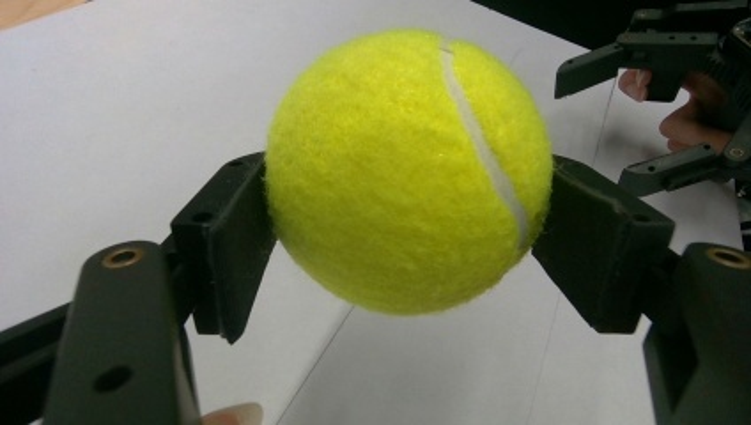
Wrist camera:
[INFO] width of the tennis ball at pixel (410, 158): 6 cm
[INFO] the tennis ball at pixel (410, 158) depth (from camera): 7 cm
